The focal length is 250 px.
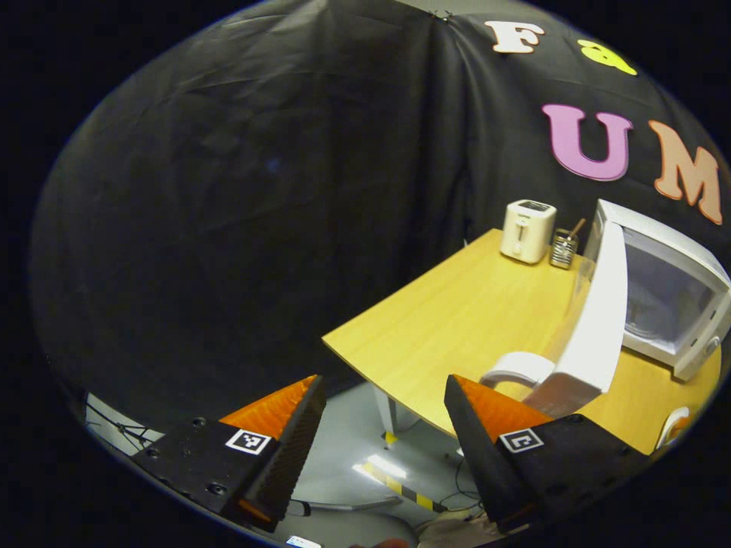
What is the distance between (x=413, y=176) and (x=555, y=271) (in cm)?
51.2

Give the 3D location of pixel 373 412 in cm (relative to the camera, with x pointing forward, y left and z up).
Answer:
(95.2, -2.3, -72.6)

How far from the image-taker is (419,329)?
0.400 meters

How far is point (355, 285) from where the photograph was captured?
690 millimetres

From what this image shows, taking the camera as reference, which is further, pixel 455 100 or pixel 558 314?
pixel 455 100

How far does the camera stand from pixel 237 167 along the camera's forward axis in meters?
0.402

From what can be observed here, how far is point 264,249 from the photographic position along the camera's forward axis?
1.665 feet

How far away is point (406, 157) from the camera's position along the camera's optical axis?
61.4cm

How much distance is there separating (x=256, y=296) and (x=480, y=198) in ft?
2.678

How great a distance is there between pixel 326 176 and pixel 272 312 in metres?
0.395

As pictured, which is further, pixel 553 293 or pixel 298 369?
pixel 298 369

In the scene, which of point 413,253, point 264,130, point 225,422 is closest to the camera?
point 225,422

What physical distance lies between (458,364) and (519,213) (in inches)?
18.06

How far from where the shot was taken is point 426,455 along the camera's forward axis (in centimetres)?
71.4

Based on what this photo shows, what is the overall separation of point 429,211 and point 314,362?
2.244 ft

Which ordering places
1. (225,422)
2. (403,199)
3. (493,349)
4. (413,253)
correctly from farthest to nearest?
1. (413,253)
2. (403,199)
3. (493,349)
4. (225,422)

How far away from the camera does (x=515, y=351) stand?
323 mm

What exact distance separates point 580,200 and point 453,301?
0.624 metres

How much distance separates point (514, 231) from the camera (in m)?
0.541

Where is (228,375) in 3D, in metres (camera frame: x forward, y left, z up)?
(0.567, 0.404, -0.328)

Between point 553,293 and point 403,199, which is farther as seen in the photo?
point 403,199

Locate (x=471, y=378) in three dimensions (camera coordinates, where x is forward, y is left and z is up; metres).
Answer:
(0.295, -0.150, -0.172)

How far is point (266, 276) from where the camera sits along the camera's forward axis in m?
0.534
